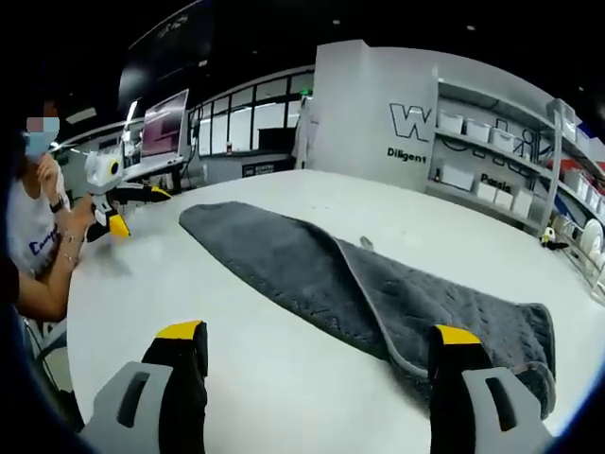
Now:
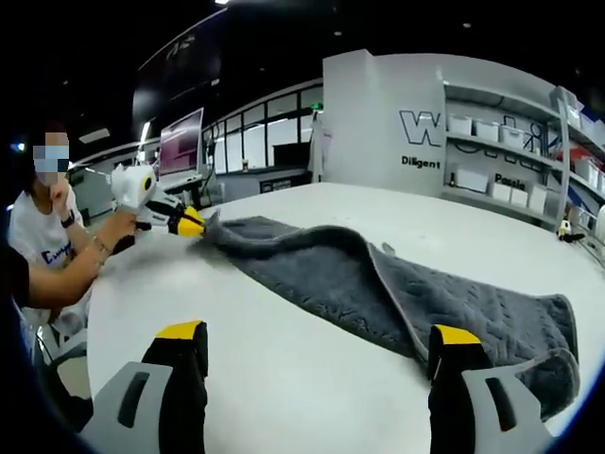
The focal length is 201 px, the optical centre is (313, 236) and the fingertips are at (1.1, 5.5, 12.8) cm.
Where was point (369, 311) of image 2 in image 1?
[342, 310]
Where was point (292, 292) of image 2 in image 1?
[265, 285]
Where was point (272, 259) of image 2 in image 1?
[247, 249]
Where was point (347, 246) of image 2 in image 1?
[323, 239]
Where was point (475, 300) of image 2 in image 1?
[452, 303]
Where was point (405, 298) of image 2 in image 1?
[380, 298]
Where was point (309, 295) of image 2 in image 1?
[282, 289]
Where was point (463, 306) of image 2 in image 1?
[440, 311]
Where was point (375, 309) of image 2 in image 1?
[349, 308]
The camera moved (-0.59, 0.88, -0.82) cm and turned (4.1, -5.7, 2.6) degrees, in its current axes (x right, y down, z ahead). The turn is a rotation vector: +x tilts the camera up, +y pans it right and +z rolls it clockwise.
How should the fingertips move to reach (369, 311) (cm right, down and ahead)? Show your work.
In image 1: (342, 310)
Lens distortion: too large to triangulate
Estimated depth ≈ 19.6 cm
Right of the camera ≈ 5.9 cm
Down from the camera ≈ 8.0 cm
From the fingertips = (right, down, depth) − fingertips = (5.9, 8.0, 19.6) − (1.1, 5.5, 12.8) = (4.8, 2.5, 6.8) cm
Would the fingertips close on that exact spot? no
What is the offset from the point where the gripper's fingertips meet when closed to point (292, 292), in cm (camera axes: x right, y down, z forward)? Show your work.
In image 1: (265, 285)
Lens distortion: small
Corrected for the turn = (265, 285) rotated by (-4.1, 5.7, -2.6) degrees = (288, 301)
Parallax in y = 301 − 292 = 9 px, too small to triangulate
Estimated depth ≈ 23.7 cm
Right of the camera ≈ -2.6 cm
Down from the camera ≈ 6.9 cm
From the fingertips = (right, down, depth) − fingertips = (-2.6, 6.9, 23.7) − (1.1, 5.5, 12.8) = (-3.7, 1.4, 10.9) cm
Would the fingertips close on that exact spot? no
